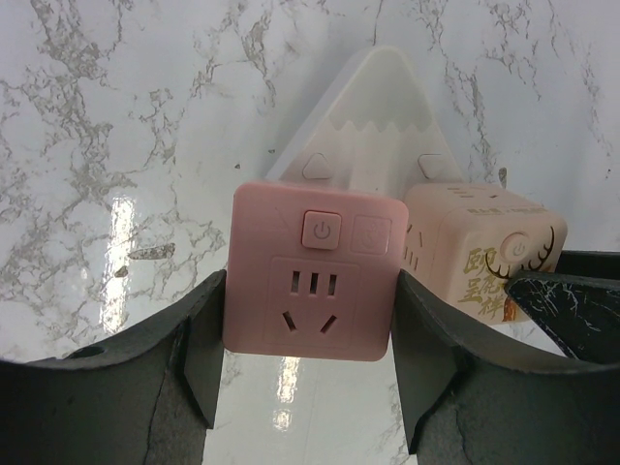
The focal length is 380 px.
Question: To centre the plug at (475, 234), which direction would be counterproductive to pan, left or right?
Answer: Left

Question: Suppose this photo were printed on window glass so it reads correctly from indoors. Seen from indoors, is the pink socket block at (315, 252) to the left or right of the plug?
Answer: Left

